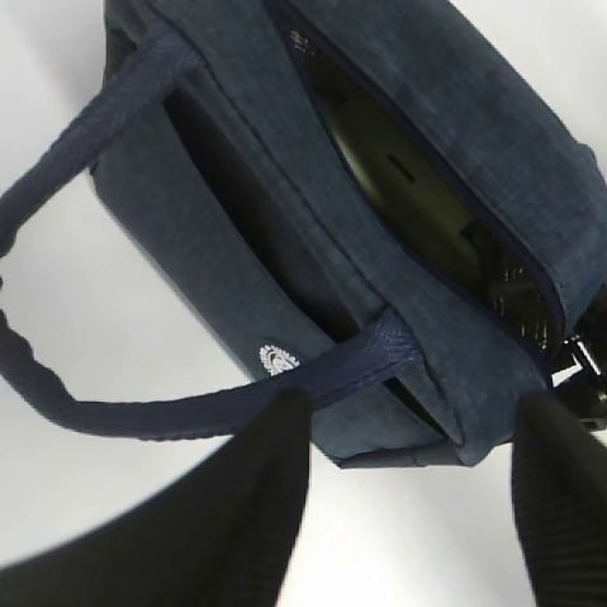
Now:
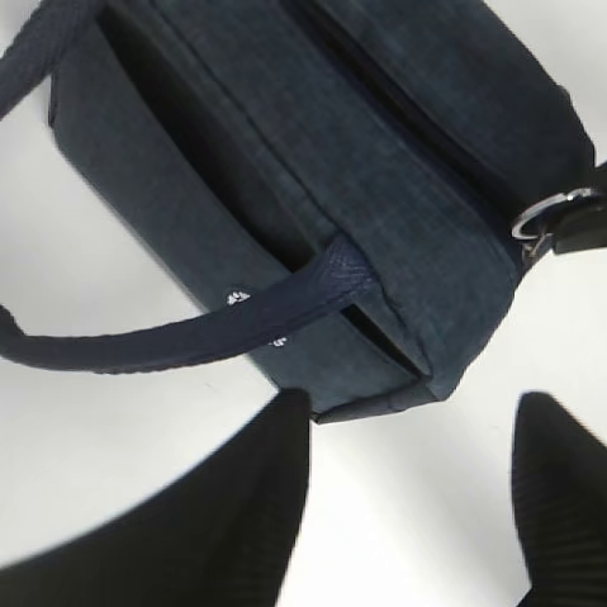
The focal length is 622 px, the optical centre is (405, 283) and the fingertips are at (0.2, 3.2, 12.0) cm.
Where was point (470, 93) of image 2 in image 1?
[498, 152]
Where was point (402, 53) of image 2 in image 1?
[435, 113]
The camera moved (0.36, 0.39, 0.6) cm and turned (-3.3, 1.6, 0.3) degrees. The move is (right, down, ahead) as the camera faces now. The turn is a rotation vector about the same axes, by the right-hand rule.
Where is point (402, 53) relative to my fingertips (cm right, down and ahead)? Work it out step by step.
Same point in image 1: (435, 113)
Lens distortion: small, but the point shifts too little to triangulate reliably
Estimated depth ≈ 20.4 cm
Right of the camera = (x - centre x) · depth / focal length = (402 - 405) · 20.4 / 622 = -0.1 cm
Down from the camera = (y - centre y) · depth / focal length = (53 - 283) · 20.4 / 622 = -7.5 cm
From the fingertips = (right, down, depth) - fingertips = (-0.1, -7.5, 20.4) - (0.2, 3.2, 12.0) = (-0.3, -10.7, 8.4) cm
Between the fingers? no
